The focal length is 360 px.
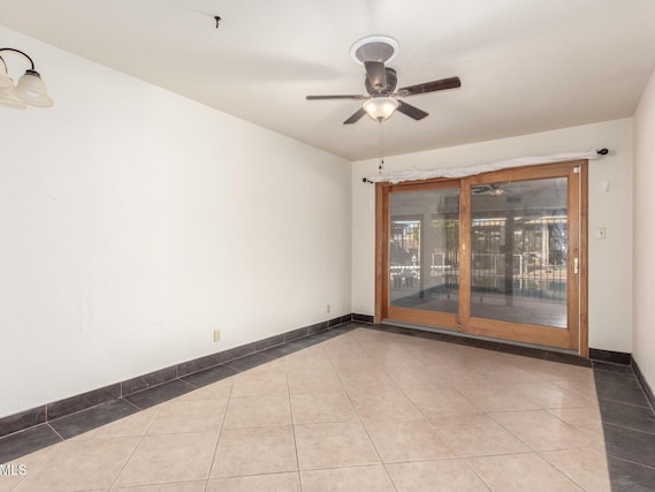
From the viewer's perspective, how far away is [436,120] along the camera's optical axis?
388 centimetres

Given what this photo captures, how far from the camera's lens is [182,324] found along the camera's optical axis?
3293 millimetres

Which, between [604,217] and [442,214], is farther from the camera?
[442,214]

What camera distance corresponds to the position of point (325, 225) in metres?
5.20

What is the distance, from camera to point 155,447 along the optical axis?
212 cm

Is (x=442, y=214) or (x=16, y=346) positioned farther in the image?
(x=442, y=214)

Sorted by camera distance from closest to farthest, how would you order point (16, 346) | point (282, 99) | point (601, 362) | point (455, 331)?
point (16, 346), point (282, 99), point (601, 362), point (455, 331)

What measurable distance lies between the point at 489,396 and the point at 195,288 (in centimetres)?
277

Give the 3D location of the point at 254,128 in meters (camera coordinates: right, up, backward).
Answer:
(-0.84, 1.35, -4.04)

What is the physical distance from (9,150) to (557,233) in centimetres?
521

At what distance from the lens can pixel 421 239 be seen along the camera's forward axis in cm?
534

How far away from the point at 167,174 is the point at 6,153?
1139 mm

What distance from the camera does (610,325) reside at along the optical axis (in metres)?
3.95

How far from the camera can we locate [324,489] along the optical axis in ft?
5.94

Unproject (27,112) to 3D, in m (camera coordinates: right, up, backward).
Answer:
(-2.01, 0.89, -2.30)

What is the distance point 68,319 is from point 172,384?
104cm

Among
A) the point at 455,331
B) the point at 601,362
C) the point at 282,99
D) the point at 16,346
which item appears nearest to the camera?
the point at 16,346

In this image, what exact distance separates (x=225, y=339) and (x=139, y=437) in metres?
1.50

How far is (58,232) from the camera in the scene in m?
2.45

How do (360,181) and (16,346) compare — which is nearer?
(16,346)

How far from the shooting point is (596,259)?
158 inches

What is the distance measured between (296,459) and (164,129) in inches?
111

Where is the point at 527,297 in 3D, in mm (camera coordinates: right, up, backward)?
(2482, -644, -4526)
